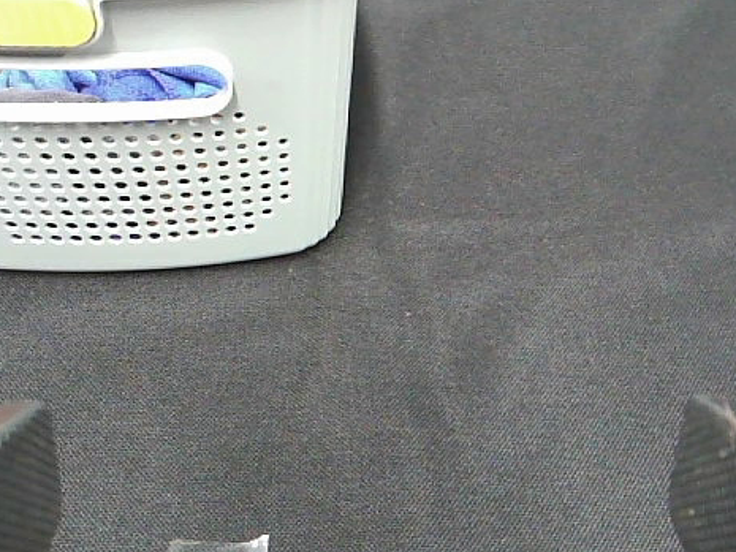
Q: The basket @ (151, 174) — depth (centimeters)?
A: around 38.6 centimeters
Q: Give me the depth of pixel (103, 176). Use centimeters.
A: around 38.4 centimeters
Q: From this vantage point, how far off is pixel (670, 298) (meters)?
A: around 0.443 meters
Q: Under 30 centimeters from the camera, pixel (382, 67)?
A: no
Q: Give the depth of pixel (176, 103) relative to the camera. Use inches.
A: around 13.9 inches
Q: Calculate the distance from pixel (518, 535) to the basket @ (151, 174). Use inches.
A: around 9.5 inches
